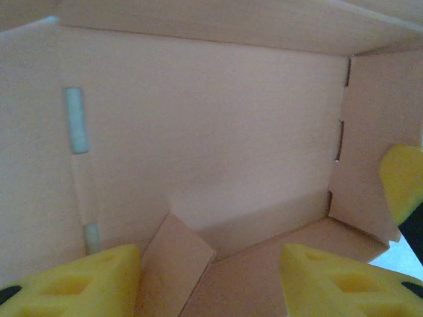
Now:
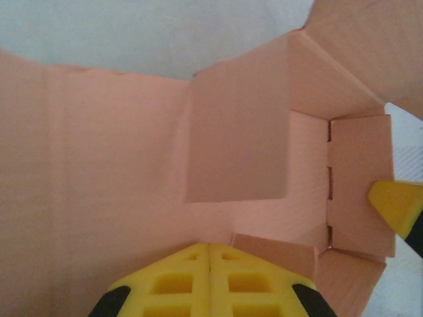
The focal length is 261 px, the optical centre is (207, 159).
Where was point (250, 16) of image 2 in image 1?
out of view
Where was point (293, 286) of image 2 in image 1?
on the gripper
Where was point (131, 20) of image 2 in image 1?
out of view
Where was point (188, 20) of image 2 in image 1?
out of view
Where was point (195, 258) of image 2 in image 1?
on the gripper
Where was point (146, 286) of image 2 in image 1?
on the gripper
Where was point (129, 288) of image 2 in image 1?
on the gripper
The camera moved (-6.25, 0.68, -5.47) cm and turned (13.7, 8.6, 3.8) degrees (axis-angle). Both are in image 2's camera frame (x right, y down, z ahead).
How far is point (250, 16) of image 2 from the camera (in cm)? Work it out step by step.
In image 1: out of view, so can't triangulate
Depth by eye ~ 13.9 cm
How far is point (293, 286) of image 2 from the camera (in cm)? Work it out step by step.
In image 1: it moves with the camera, so can't triangulate
Depth by eye ~ 6.2 cm
